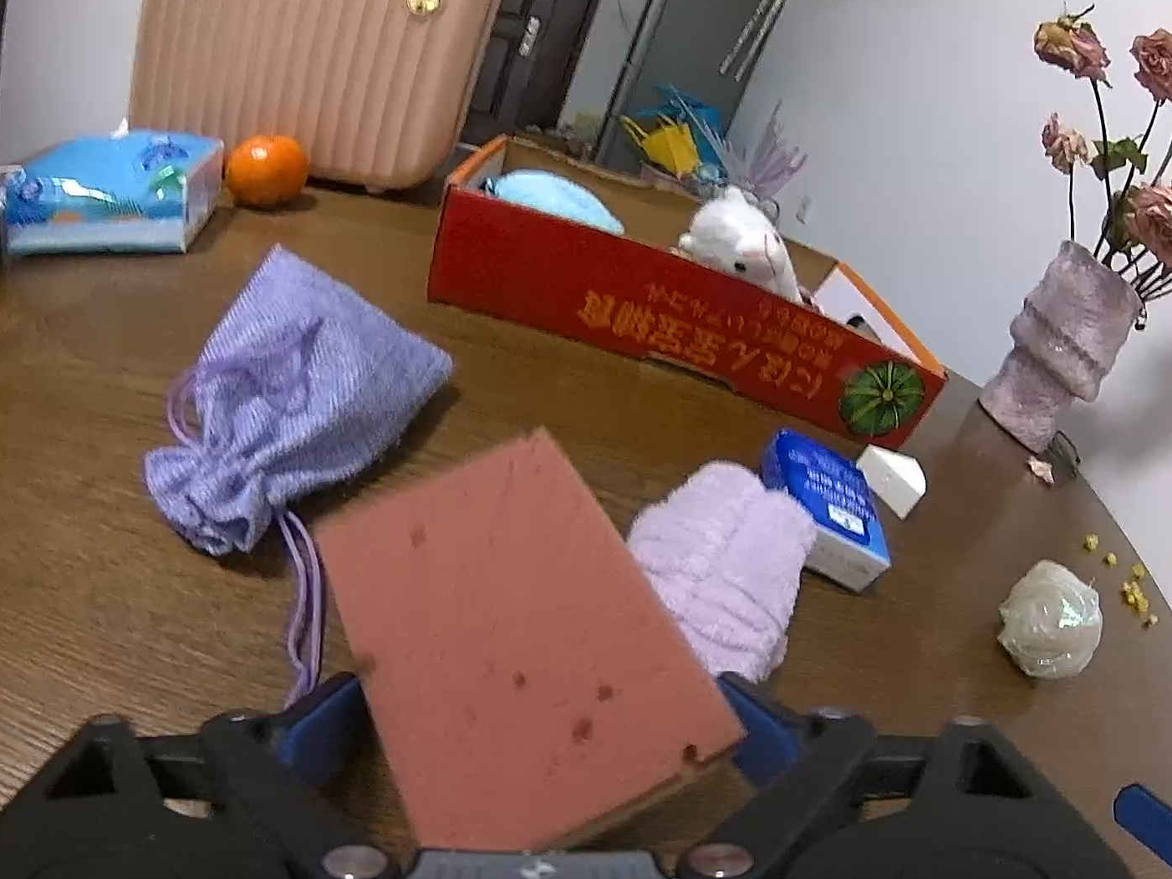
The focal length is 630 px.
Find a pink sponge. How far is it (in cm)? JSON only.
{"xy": [536, 693], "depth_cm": 12.4}
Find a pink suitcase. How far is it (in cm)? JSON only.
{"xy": [359, 64], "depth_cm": 36.7}
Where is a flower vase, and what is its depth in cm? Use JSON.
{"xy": [1056, 373], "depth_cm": 48.9}
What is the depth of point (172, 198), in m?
0.280
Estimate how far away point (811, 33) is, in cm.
164.7
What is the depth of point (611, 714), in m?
0.120
